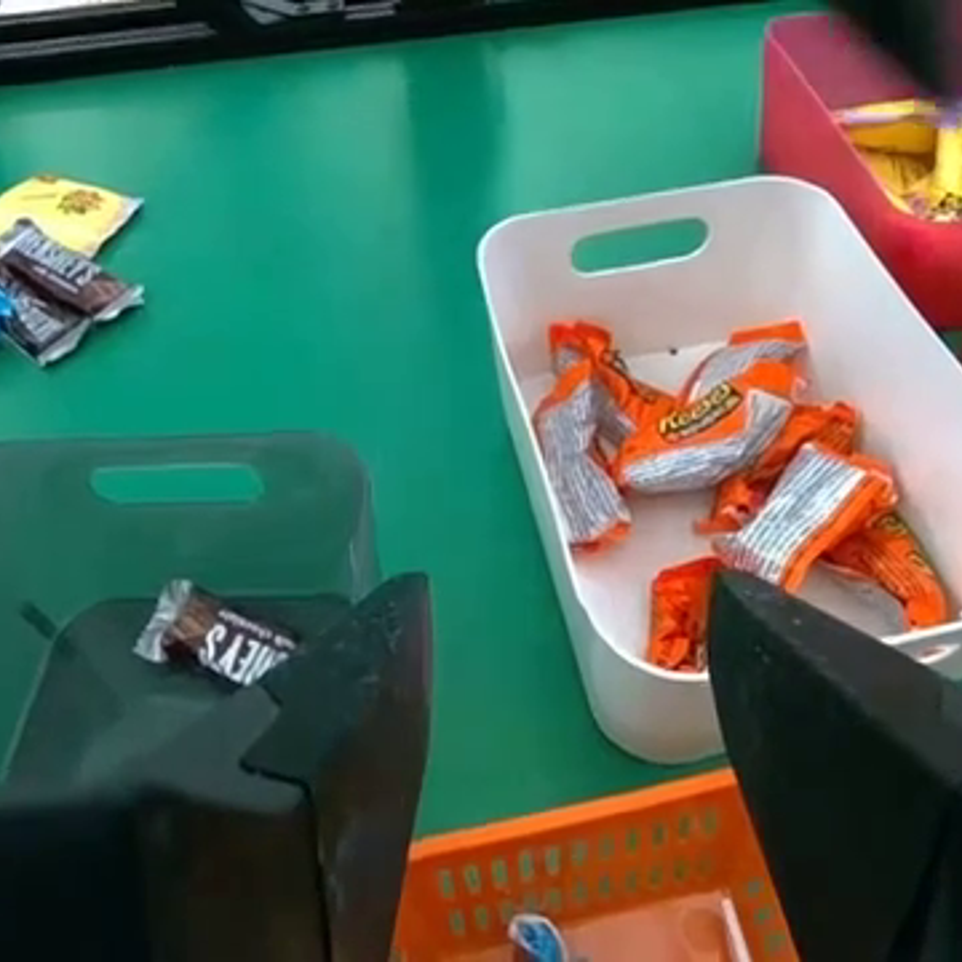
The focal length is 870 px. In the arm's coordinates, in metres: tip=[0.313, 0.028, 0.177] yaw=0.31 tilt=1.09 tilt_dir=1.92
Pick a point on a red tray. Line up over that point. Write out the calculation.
Red tray: at (837, 148)
Going straight down, the gripper lands: below the image
Gap right in the image ~ 0.137 m
Gap up in the image ~ 0.302 m
Image right, in the arm's axes = (cos(yaw), sin(yaw)) = (cos(0.31), sin(0.31)) = (0.952, 0.305)
Image up, in the arm's axes = (-sin(yaw), cos(yaw)) = (-0.305, 0.952)
Move = gap right * image right + gap up * image up = 0.137 * (0.952, 0.305) + 0.302 * (-0.305, 0.952) = (0.038, 0.329) m
New position = tip + move = (0.313, 0.028) + (0.038, 0.329) = (0.351, 0.357) m
Distance to move = sqrt(0.038**2 + 0.329**2) = 0.331 m
Lined up to begin with (within 0.02 m)? 0.331 >= 0.02, so no
